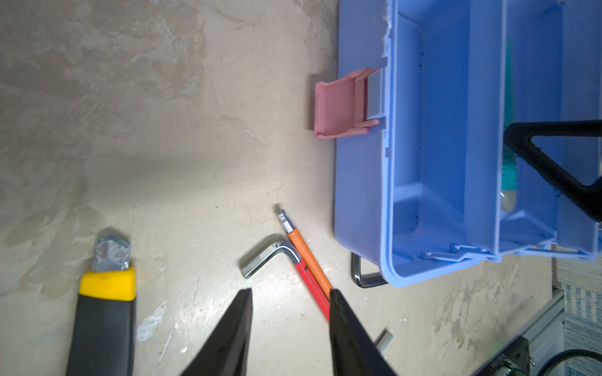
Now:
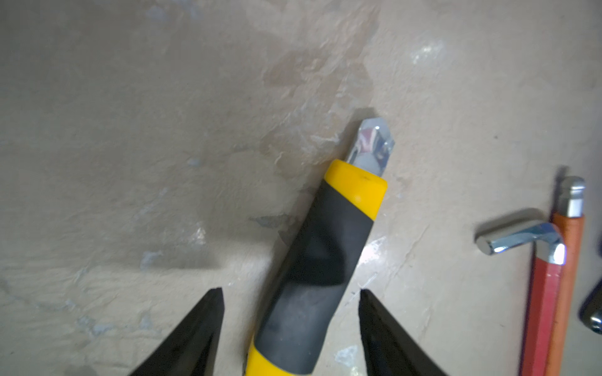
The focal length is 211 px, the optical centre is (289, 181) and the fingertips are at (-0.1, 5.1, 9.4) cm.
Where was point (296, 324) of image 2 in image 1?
out of view
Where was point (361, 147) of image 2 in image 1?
[100, 258]
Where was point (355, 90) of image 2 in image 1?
[88, 222]
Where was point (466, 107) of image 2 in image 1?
[183, 200]
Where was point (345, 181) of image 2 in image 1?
[90, 287]
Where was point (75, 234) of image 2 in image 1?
out of view
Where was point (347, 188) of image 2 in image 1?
[94, 290]
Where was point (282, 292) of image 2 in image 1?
out of view
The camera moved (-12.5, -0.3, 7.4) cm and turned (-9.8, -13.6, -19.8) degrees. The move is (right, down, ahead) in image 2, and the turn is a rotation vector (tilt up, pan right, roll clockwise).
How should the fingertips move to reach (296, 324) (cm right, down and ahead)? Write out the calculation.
Same point in image 1: out of view, so can't triangulate
Estimated depth ≈ 10.4 cm
Right of the camera ≈ 0.4 cm
Down from the camera ≈ 6.6 cm
Offset = (right, down, depth) - fingertips = (0.4, 6.6, 10.4) - (-0.1, 5.1, 9.4) = (0.5, 1.5, 1.0) cm
Would the fingertips close on that exact spot? maybe
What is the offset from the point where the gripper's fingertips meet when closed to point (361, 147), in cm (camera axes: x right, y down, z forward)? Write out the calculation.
Same point in image 1: (100, 258)
Lens distortion: small
With the camera's turn undone = (100, 258) rotated by (9.8, 13.6, 19.8) degrees = (172, 163)
Shift in x = 172 - 361 = -189 px
Pixels from centre = 172 - 289 = -117 px
Depth = (focal length × move right - pixels from centre × move ahead) / shift = (211 × (-12.5) - (-117) × 7.4) / (-189) = (-2637.5 - (-865.8)) / (-189) = -1771.7 / (-189) = 9.4 cm
Right of the camera = (x - centre x) × depth / focal length = (361 - 289) × 9.4 / 211 = 3.2 cm
Down from the camera = (y - centre y) × depth / focal length = (147 - 181) × 9.4 / 211 = -1.5 cm
Offset = (right, down, depth) - fingertips = (3.2, -1.5, 9.4) - (-0.1, 5.1, 9.4) = (3.3, -6.6, 0.0) cm
Would the fingertips close on that exact spot? no
